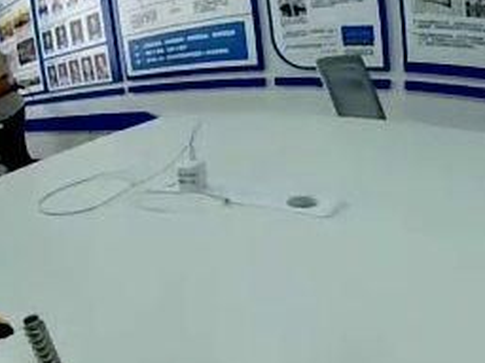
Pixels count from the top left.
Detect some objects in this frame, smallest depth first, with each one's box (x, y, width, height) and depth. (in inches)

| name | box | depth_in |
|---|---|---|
| white charger | [176, 159, 31, 34] | 22.2 |
| mesh office chair | [316, 55, 70, 64] | 51.0 |

